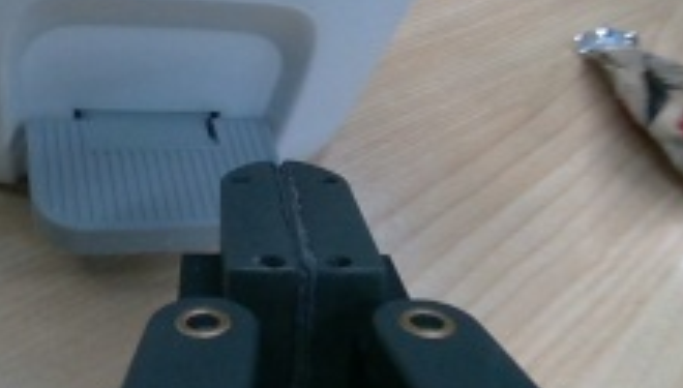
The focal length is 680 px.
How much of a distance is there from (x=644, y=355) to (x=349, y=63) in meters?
0.136

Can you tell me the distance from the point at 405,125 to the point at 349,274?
187mm

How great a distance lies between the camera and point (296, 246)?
0.087 m

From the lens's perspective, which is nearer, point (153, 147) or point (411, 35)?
point (153, 147)

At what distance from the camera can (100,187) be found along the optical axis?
0.532 feet

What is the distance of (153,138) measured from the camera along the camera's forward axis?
0.180m

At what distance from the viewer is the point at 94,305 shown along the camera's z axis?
0.571ft

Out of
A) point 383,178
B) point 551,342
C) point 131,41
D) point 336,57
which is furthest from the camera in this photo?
point 383,178

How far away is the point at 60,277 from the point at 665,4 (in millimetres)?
359

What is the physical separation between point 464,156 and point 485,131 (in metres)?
0.020

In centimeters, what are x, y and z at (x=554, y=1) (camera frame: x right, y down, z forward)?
(10.4, -9.6, 36.3)

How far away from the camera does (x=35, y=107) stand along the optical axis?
16.8 cm

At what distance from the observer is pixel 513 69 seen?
313 millimetres

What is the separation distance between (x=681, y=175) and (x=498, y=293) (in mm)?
122

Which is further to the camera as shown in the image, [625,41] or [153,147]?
[625,41]

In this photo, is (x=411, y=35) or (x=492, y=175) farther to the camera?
(x=411, y=35)

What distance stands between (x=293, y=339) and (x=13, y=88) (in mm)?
114

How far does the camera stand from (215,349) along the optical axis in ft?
0.225

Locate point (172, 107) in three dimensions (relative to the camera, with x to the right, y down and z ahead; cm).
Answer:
(-4.7, -2.4, 18.3)

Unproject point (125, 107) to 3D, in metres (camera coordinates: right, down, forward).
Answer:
(-0.059, -0.024, 0.178)

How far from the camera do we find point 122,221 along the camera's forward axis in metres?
0.158

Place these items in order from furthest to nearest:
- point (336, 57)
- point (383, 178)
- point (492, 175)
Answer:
1. point (492, 175)
2. point (383, 178)
3. point (336, 57)

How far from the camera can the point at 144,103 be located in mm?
179
